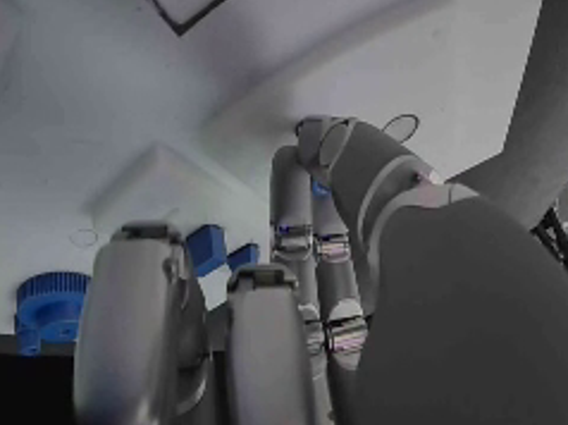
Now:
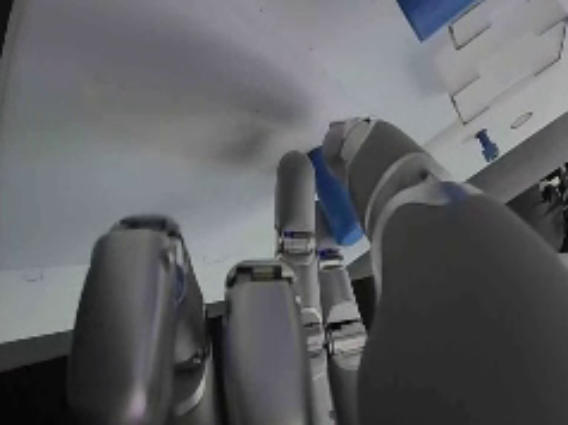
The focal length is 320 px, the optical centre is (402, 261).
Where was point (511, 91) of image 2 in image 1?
[354, 37]
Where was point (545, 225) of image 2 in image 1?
hidden
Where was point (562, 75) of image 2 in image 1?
[471, 57]
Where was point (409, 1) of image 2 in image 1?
moved
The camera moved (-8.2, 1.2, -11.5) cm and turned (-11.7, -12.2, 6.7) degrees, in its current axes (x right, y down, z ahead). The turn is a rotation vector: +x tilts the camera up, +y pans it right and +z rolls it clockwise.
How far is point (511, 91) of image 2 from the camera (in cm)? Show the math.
Same point in image 1: (354, 37)
Lens distortion: too large to triangulate
Depth ≈ 20.5 cm
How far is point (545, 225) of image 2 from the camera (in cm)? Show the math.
Same point in image 1: hidden, so can't triangulate
Depth ≈ 146.8 cm
